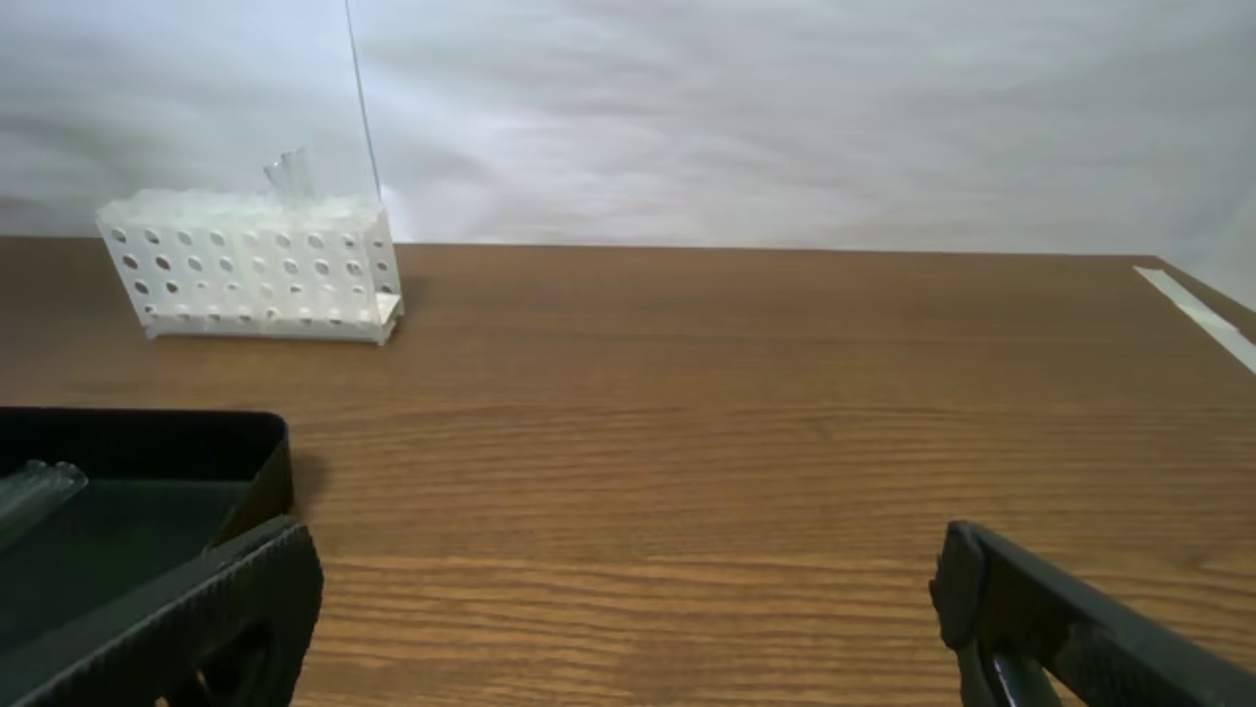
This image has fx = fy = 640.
> Would the white rack make it through a 13 cm-wide passage? True or false?
true
> what's the real distance the white rack at <242, 266> to the black tray at <189, 470>
Report lengths in centimeters.
16.4 cm
> camera to the white rack distance pls
Report lengths in centimeters.
44.2 cm
> Find the depth of the black tray. Report lengths in centimeters.
33.9 cm
